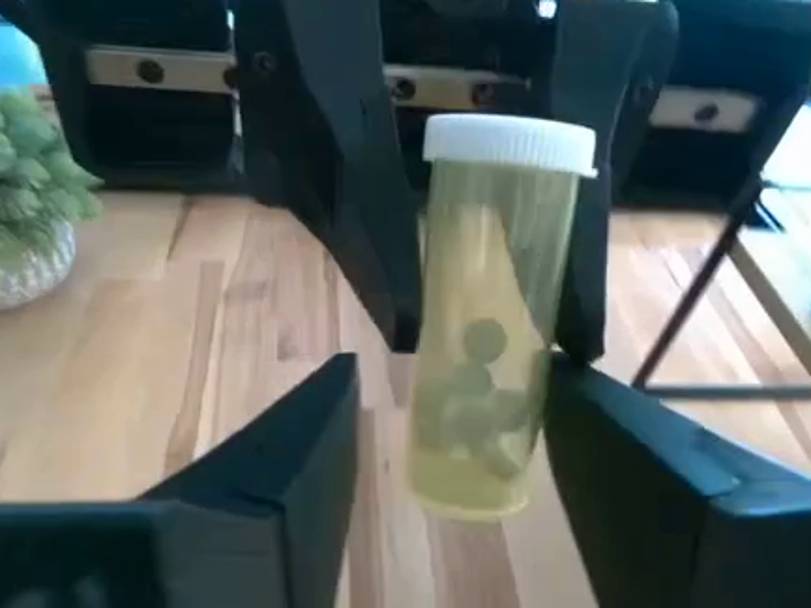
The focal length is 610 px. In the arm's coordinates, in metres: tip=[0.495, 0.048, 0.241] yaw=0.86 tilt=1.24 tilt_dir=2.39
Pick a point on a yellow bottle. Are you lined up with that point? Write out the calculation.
Yellow bottle: pixel (512, 161)
Where the gripper would land if it went straight down: (460, 374)
Gap right in the image ≈ 0.000 m
Gap up in the image ≈ 0.006 m
Image right, in the arm's axes = (cos(yaw), sin(yaw)) = (cos(0.86), sin(0.86)) = (0.652, 0.758)
Image up, in the arm's axes = (-sin(yaw), cos(yaw)) = (-0.758, 0.652)
Move = gap right × image right + gap up × image up = 0.000 × (0.652, 0.758) + 0.006 × (-0.758, 0.652) = (-0.005, 0.004) m
New position = tip + move = (0.495, 0.048) + (-0.005, 0.004) = (0.490, 0.052) m
Length of the move = √((-0.005)² + 0.004²) = 0.006 m
Lined up (within 0.02 m)? 0.006 < 0.02, so yes
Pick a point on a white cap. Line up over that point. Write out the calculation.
White cap: pixel (478, 139)
Where the gripper would land if it went straight down: (460, 374)
Gap right in the image ≈ -0.004 m
Gap up in the image ≈ 0.008 m
Image right, in the arm's axes = (cos(yaw), sin(yaw)) = (cos(0.86), sin(0.86)) = (0.652, 0.758)
Image up, in the arm's axes = (-sin(yaw), cos(yaw)) = (-0.758, 0.652)
Move = gap right × image right + gap up × image up = -0.004 × (0.652, 0.758) + 0.008 × (-0.758, 0.652) = (-0.009, 0.002) m
New position = tip + move = (0.495, 0.048) + (-0.009, 0.002) = (0.486, 0.050) m
Length of the move = √((-0.009)² + 0.002²) = 0.009 m
Already lined up (within 0.02 m)? 0.009 < 0.02, so yes
